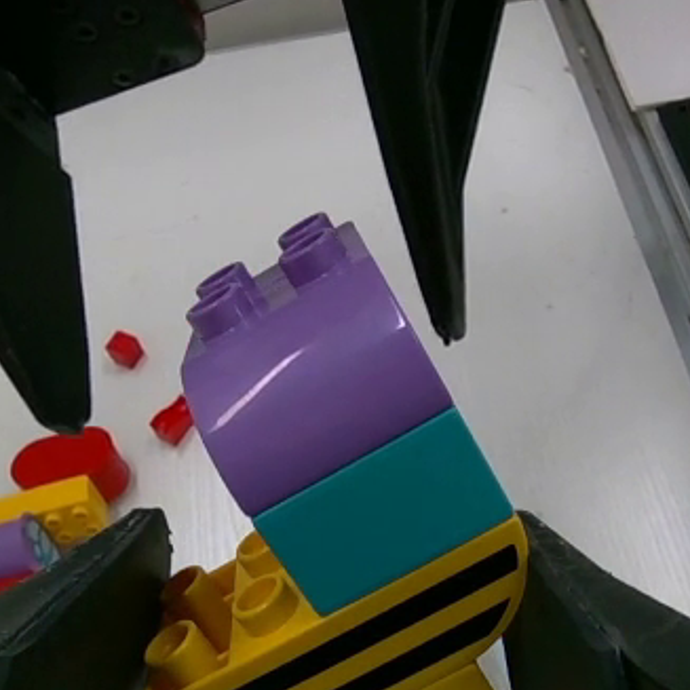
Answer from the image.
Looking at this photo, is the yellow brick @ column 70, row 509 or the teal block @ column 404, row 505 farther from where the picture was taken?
the yellow brick

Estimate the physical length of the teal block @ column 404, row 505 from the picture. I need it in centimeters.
3.1 centimeters

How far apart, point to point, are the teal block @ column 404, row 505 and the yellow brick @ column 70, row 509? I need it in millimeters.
402 millimeters

